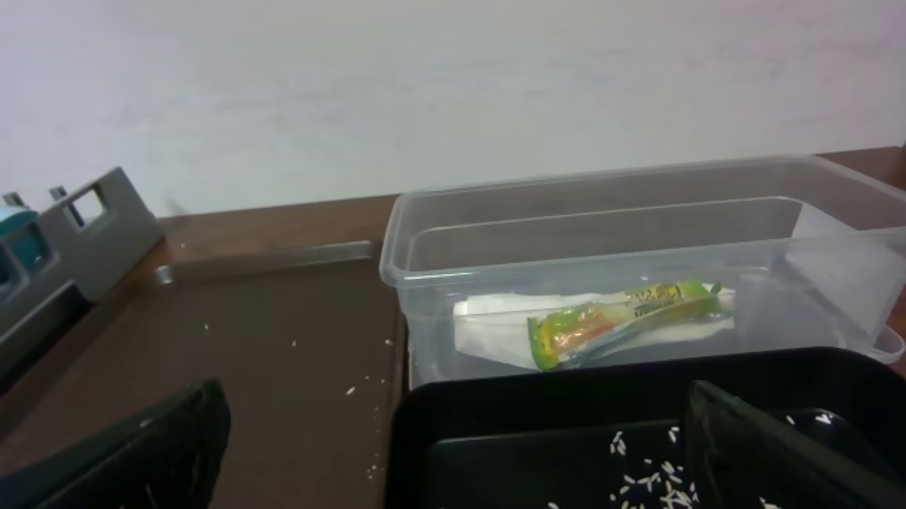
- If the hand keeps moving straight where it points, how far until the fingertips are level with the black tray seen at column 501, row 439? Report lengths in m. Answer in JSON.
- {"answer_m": 0.137}
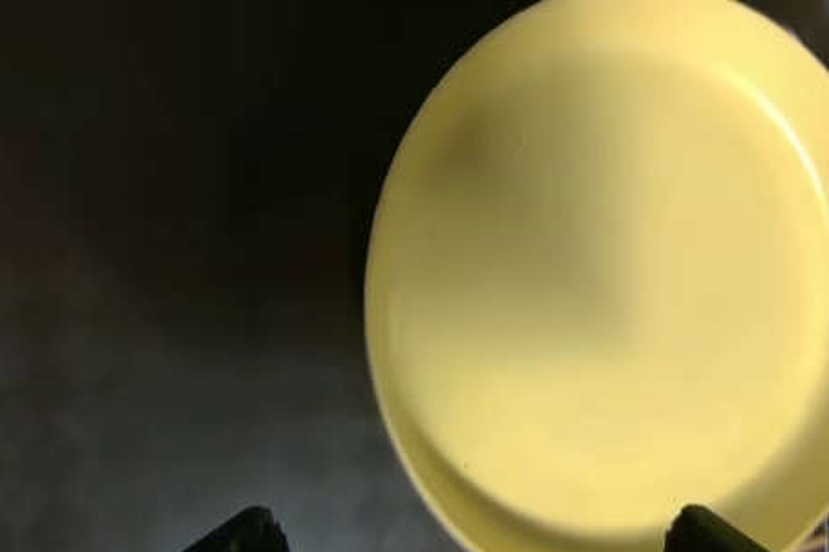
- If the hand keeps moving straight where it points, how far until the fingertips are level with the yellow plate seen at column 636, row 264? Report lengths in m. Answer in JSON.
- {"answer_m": 0.113}
